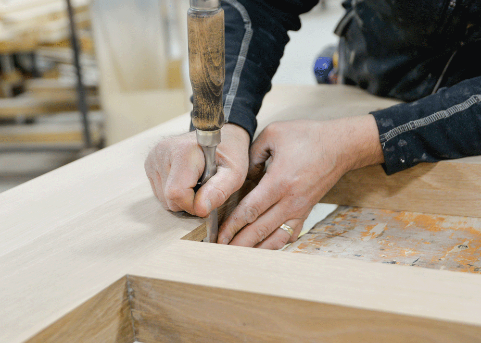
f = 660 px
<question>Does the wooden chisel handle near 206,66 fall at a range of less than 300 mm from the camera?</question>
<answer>No.</answer>
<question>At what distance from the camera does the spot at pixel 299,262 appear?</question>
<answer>Approximately 631 mm.</answer>
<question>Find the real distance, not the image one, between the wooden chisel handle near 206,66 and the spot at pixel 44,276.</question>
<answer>Approximately 254 mm.</answer>
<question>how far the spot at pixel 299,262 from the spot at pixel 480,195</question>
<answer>Approximately 315 mm.</answer>
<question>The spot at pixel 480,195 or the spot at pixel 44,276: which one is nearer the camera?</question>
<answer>The spot at pixel 44,276.</answer>
